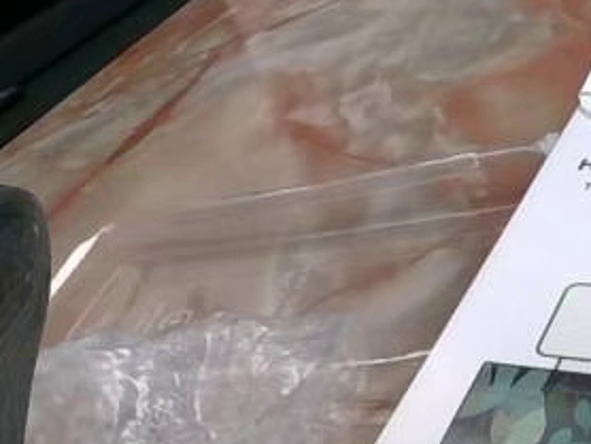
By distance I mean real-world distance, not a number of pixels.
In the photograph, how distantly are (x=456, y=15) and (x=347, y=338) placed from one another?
25.1cm

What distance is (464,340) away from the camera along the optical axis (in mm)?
179

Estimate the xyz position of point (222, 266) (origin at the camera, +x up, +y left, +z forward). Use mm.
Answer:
(-16, 26, 295)

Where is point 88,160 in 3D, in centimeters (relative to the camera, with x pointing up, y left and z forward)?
(3.4, 11.7, 48.2)

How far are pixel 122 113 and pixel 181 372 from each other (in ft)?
1.09

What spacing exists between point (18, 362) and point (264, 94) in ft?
1.25

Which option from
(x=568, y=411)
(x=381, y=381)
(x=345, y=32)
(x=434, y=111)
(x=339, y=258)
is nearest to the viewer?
(x=568, y=411)

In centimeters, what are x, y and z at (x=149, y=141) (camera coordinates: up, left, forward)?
(4.3, 8.0, 46.7)

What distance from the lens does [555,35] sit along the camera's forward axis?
359mm

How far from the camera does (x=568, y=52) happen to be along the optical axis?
0.34 metres

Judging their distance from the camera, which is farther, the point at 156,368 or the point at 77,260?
the point at 77,260

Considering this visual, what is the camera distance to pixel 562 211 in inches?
8.05

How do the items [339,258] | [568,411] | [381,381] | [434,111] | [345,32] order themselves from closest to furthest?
[568,411], [381,381], [339,258], [434,111], [345,32]

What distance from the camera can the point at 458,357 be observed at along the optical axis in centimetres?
17.6

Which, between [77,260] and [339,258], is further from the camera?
[77,260]

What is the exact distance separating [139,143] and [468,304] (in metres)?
0.32

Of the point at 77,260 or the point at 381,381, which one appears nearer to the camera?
the point at 381,381

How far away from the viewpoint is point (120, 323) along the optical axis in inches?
11.15

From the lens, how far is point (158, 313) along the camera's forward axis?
0.28 m

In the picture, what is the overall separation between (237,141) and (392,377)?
0.23 m

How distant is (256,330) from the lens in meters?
0.24

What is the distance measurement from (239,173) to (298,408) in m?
0.18

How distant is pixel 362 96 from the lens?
0.39 metres
